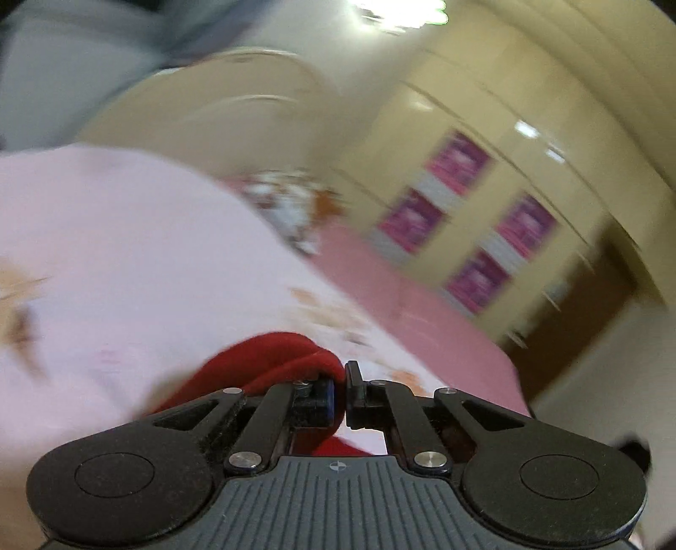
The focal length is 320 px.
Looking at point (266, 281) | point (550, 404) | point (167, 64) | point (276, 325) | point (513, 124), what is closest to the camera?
point (276, 325)

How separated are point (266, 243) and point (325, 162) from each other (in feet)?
6.456

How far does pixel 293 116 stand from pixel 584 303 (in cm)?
306.4

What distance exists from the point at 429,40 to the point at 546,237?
183.5cm

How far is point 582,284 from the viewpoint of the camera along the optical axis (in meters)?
2.449

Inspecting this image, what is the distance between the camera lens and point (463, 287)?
2394mm

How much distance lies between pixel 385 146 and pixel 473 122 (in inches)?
28.59

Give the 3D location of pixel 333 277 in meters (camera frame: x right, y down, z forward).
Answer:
(-0.031, -0.058, 1.248)

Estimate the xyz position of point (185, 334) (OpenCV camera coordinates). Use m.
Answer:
(-0.107, 0.029, 0.199)

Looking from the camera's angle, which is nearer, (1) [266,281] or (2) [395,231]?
(1) [266,281]

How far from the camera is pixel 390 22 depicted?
114.9 cm

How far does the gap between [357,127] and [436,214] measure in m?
0.909

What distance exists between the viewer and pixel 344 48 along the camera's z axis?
1.283 m

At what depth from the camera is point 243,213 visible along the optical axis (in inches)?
15.92

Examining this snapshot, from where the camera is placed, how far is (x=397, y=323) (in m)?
1.173

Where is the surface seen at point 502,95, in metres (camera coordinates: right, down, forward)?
(1.247, -1.526, 1.872)

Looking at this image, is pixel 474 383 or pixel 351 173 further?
pixel 351 173

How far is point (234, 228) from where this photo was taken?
1.171 ft

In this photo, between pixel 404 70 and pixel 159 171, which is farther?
pixel 404 70

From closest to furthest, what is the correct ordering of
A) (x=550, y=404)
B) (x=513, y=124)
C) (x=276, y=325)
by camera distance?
(x=276, y=325)
(x=513, y=124)
(x=550, y=404)

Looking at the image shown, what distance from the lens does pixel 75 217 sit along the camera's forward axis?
18.6 cm

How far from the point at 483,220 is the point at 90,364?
2.486 m

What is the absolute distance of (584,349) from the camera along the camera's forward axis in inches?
102.53
